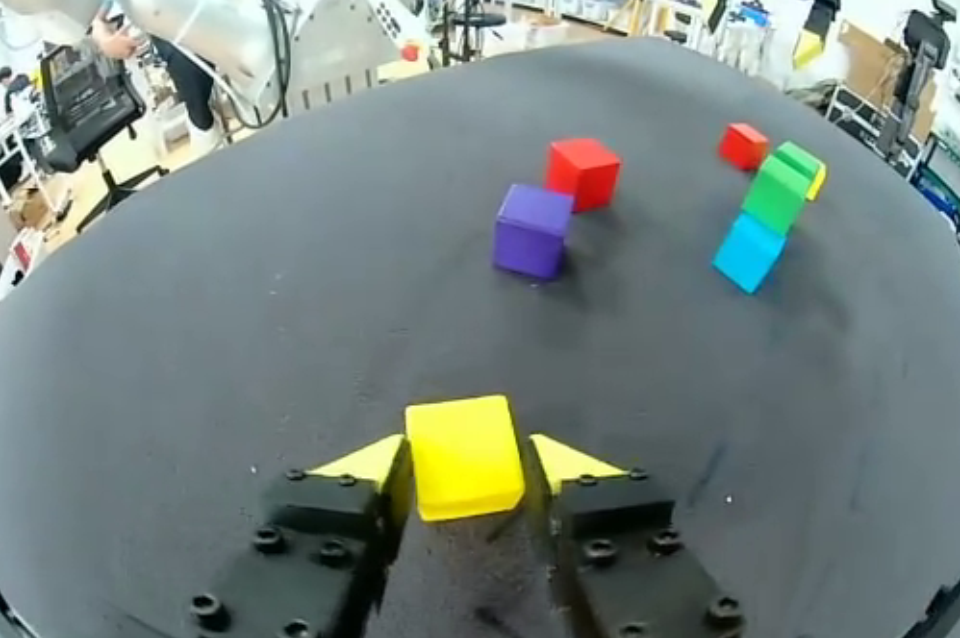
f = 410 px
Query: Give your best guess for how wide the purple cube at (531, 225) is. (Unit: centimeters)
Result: Looks like 2.9 centimeters.
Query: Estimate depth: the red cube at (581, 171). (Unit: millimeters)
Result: Looks like 202 millimeters.
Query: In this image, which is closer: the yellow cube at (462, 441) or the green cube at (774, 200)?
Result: The yellow cube.
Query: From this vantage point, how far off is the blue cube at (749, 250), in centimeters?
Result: The blue cube at (749, 250) sits about 18.3 centimeters away.
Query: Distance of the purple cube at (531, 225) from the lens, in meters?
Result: Approximately 0.167 meters.
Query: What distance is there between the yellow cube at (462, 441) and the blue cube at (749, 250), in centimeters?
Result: Best guess: 17.8 centimeters.
